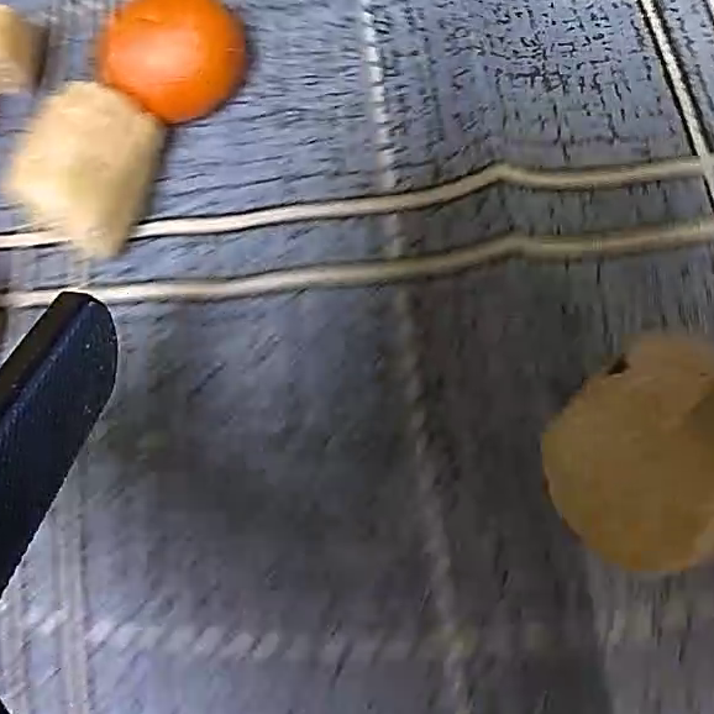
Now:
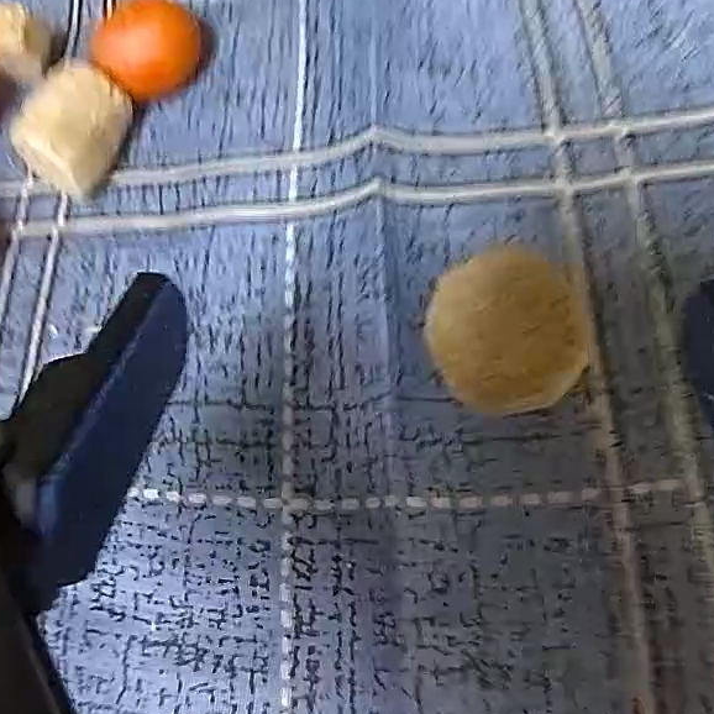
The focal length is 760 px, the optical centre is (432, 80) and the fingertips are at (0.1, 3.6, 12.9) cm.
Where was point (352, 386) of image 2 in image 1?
[518, 504]
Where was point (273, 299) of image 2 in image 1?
[393, 391]
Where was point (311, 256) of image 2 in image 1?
[436, 333]
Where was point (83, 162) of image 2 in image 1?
[102, 207]
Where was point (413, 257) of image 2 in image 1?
[568, 330]
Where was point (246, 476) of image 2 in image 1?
[390, 623]
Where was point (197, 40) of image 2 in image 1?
[239, 44]
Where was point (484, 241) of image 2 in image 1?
[648, 303]
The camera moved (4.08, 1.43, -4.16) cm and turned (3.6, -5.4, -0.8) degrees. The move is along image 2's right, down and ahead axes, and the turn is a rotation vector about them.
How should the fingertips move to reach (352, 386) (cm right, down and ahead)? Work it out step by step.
Same point in image 1: (518, 504)
Lens distortion: significant, but it mostly cancels in the depth
With the camera's turn undone = (518, 504) rotated by (-3.6, 5.4, 0.8) degrees = (590, 578)
Parallax in x = 590 - 352 = 238 px
Pixels from centre = 590 - 432 = 158 px
Depth = (focal length * move right - pixels from centre * move ahead) / parallax = (760 * 4.08 - 158 * (-4.16)) / 238 = (3100.8 - (-657.28)) / 238 = 3758.08 / 238 = 15.8 cm
Right of the camera ≈ -1.8 cm
Down from the camera ≈ 6.8 cm
Offset = (right, down, depth) - fingertips = (-1.8, 6.8, 15.8) - (0.1, 3.6, 12.9) = (-1.9, 3.2, 2.9) cm
Between the fingers? no
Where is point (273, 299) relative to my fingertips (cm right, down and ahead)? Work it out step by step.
Same point in image 1: (393, 391)
Lens distortion: significant, but it mostly cancels in the depth
With the camera's turn undone = (393, 391) rotated by (-3.6, 5.4, 0.8) degrees = (460, 448)
Parallax in x = 460 - 273 = 187 px
Pixels from centre = 460 - 432 = 28 px
Depth = (focal length * move right - pixels from centre * move ahead) / parallax = (760 * 4.08 - 28 * (-4.16)) / 187 = (3100.8 - (-116.48)) / 187 = 3217.28 / 187 = 17.2 cm
Right of the camera ≈ -3.8 cm
Down from the camera ≈ 5.2 cm
Offset = (right, down, depth) - fingertips = (-3.8, 5.2, 17.2) - (0.1, 3.6, 12.9) = (-3.9, 1.6, 4.3) cm
Between the fingers? no
